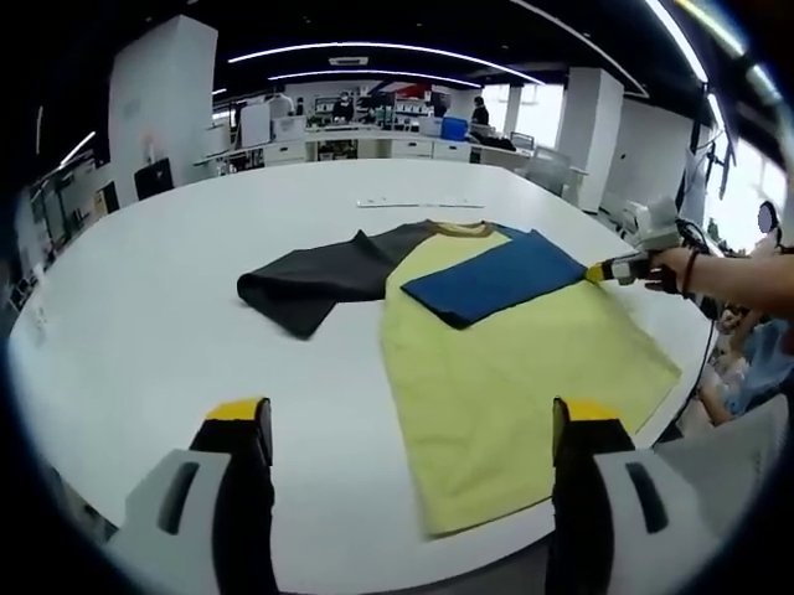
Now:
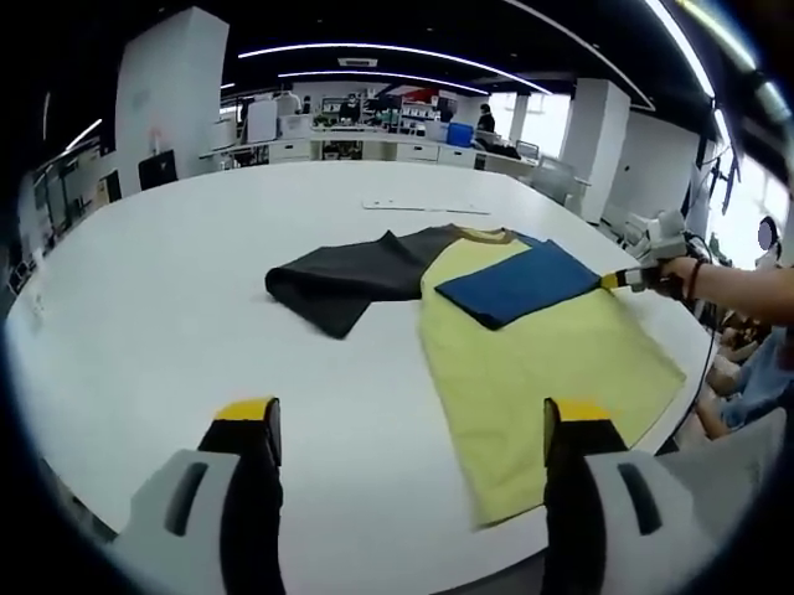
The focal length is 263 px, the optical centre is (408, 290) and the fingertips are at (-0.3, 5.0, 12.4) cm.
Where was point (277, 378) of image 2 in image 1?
[251, 380]
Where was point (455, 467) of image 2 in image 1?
[408, 476]
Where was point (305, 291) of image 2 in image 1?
[273, 295]
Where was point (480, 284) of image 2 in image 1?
[449, 281]
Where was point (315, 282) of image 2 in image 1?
[282, 286]
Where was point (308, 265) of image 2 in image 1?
[277, 270]
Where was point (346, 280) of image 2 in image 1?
[312, 283]
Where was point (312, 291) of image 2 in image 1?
[279, 295]
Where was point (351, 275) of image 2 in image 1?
[318, 278]
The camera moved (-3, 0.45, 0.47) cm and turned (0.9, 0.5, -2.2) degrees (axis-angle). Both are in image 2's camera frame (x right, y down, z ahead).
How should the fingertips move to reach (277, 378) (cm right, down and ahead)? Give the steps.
Same point in image 1: (251, 380)
Lens distortion: too large to triangulate
Depth by eye ≈ 18.8 cm
Right of the camera ≈ -10.9 cm
Down from the camera ≈ 7.2 cm
From the fingertips = (right, down, depth) − fingertips = (-10.9, 7.2, 18.8) − (-0.3, 5.0, 12.4) = (-10.6, 2.2, 6.4) cm
Would closing now pinch that exact spot? no
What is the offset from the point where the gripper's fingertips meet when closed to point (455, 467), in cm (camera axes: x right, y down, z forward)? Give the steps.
Same point in image 1: (408, 476)
Lens distortion: too large to triangulate
Depth by eye ≈ 14.9 cm
Right of the camera ≈ 3.2 cm
Down from the camera ≈ 12.2 cm
From the fingertips = (right, down, depth) − fingertips = (3.2, 12.2, 14.9) − (-0.3, 5.0, 12.4) = (3.5, 7.2, 2.5) cm
Would closing now pinch that exact spot? no
